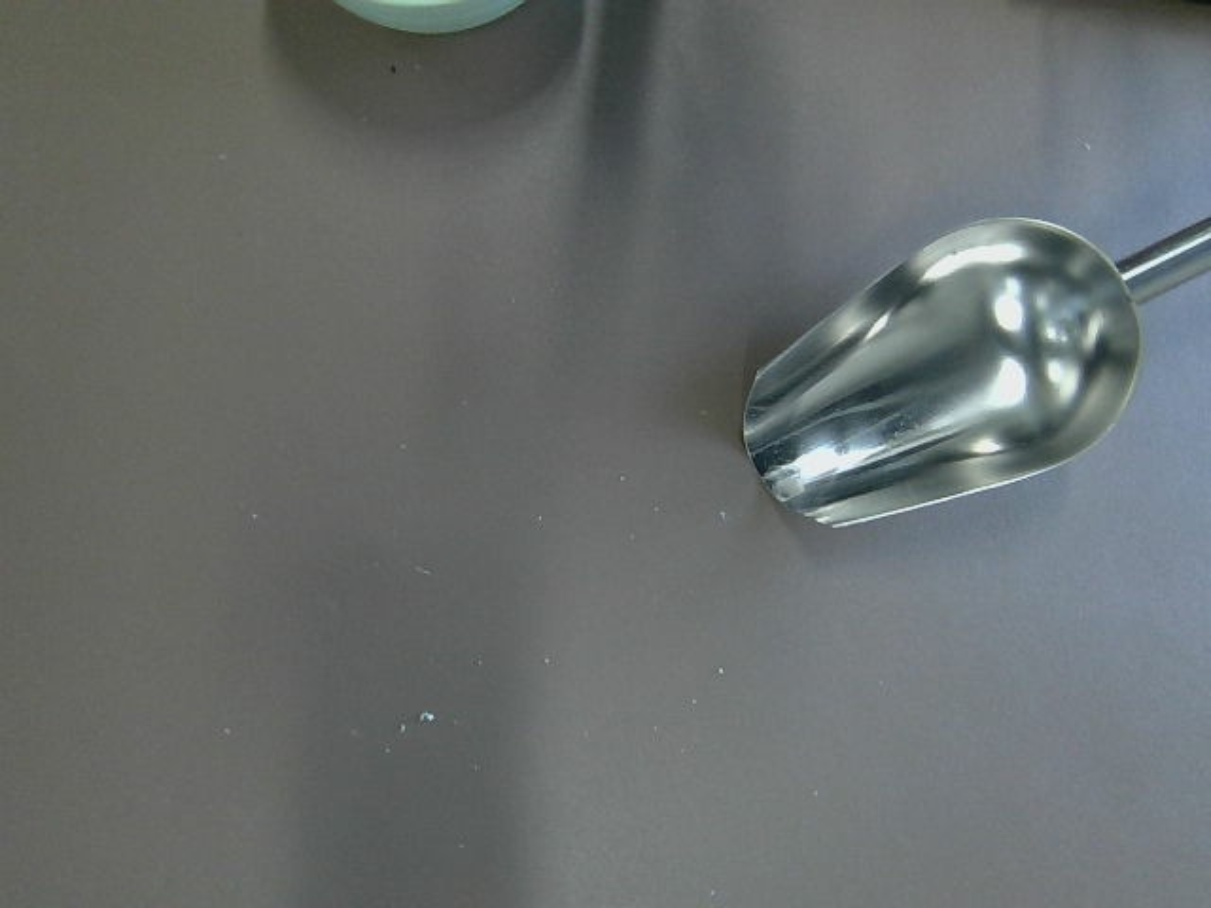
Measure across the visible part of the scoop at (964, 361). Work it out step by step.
Physical span ~ 15.2 cm
Opposite edges: (744, 435), (1135, 305)
Span in pixels = sqrt((1135 - 744)**2 + (435 - 305)**2) = 412 px
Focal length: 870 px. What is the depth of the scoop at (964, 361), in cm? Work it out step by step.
Distance = focal length * physical span / span in pixels = 870 * 15.2 / 412 = 32.1 cm
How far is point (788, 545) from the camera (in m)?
0.359
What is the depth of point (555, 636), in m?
0.353
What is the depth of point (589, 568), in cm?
35.6
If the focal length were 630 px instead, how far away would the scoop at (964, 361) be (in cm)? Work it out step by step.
Distance = focal length * physical span / span in pixels = 630 * 15.2 / 412 = 23.2 cm
